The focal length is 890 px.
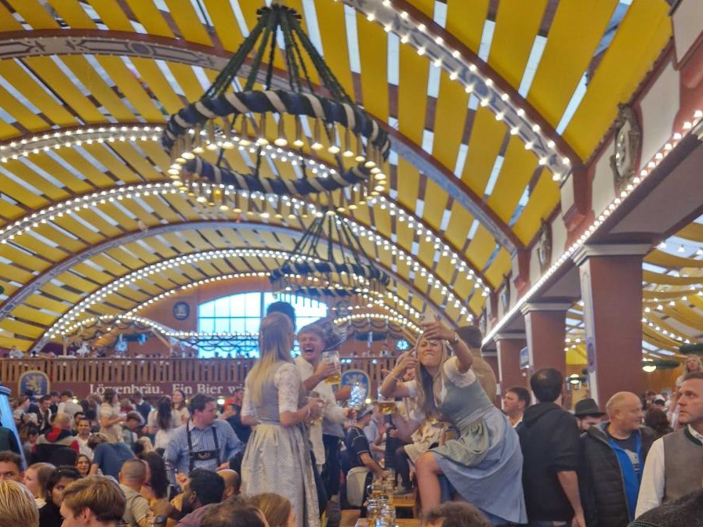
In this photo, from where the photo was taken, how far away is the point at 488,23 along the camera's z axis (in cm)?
960

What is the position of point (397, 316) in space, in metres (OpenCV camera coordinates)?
(1.62, 1.87, 31.09)

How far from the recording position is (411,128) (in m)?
13.5

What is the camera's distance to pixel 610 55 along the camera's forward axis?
321 inches

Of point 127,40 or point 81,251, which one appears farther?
point 81,251

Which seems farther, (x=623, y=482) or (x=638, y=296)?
(x=638, y=296)

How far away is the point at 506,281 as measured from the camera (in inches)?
634

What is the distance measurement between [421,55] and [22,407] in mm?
6930

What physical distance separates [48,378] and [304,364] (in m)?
19.8

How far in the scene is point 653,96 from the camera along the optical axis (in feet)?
23.1

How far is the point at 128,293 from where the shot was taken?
31766 millimetres

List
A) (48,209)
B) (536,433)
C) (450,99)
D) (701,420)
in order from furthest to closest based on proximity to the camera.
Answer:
(48,209) → (450,99) → (536,433) → (701,420)

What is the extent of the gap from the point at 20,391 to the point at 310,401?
19637 mm

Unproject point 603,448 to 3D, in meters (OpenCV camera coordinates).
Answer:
(1.10, 0.81, 3.86)

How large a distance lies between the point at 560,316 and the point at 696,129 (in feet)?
27.2

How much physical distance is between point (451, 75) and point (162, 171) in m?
11.4

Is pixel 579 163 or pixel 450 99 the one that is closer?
pixel 579 163

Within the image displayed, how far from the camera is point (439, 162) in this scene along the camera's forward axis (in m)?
14.0

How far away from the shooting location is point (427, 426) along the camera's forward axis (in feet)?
15.1

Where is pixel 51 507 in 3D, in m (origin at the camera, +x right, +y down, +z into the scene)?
(-1.39, 1.13, 4.11)

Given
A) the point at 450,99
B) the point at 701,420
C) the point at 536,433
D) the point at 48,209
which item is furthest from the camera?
the point at 48,209

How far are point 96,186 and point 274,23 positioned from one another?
15.2 metres

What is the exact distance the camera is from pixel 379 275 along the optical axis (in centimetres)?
1341
